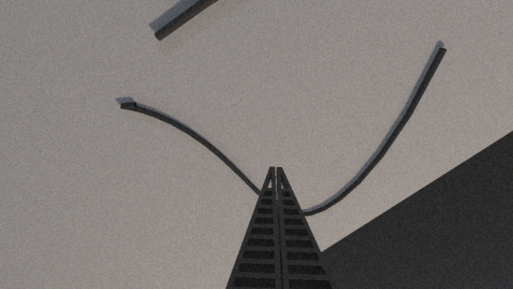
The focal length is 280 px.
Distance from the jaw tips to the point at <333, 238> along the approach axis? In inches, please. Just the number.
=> 2.6
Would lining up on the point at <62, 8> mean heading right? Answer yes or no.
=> No.
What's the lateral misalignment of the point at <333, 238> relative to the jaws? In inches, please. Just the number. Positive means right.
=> +3.0
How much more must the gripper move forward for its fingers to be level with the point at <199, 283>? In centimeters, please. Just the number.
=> 5.8
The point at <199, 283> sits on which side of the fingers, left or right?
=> left
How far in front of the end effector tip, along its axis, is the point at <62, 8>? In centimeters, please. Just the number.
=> 7.0
